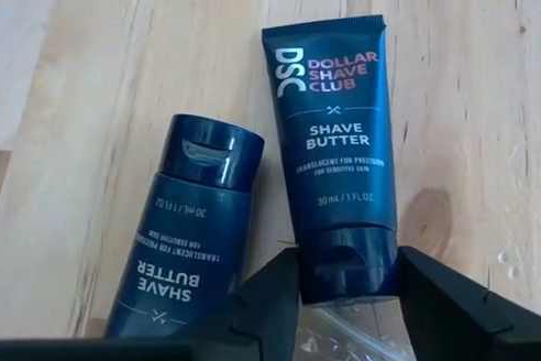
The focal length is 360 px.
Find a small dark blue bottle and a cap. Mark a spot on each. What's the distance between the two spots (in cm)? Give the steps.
Small dark blue bottle: at (181, 275), depth ≈ 10.0 cm
Cap: at (213, 150), depth ≈ 10.1 cm
Offset across the image ≈ 3.6 cm
Depth offset = 10.1 − 10.0 = 0.1 cm
Total distance = √(offset across the image² + depth offset²) = √(3.6² + 0.1²) = 3.6 cm
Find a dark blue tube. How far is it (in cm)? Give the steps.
Position in the image: (326, 54)
Edges: (284, 167), (392, 155)
Apparent size = √((392 − 284)² + (167 − 155)²) = 109 px
Physical size ≈ 3.3 cm
Distance from the camera = focal length × physical size ÷ apparent size = 360 × 3.3 ÷ 109 = 10.9 cm
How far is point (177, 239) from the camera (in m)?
0.100
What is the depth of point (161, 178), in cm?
10.3
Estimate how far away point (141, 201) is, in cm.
12.8
